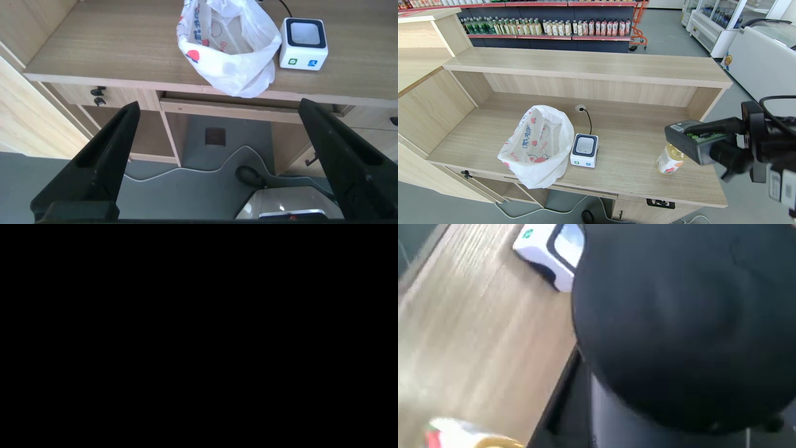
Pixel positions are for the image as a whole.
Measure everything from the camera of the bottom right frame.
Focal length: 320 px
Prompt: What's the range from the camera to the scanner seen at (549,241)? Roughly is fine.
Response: 0.45 meters

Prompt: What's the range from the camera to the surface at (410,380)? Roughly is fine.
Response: 0.38 meters

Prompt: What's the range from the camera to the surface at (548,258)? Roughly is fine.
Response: 0.45 meters

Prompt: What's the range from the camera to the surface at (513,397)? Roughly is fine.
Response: 0.48 meters

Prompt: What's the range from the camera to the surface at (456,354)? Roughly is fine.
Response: 0.42 meters

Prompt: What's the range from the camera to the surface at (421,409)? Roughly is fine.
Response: 0.39 meters

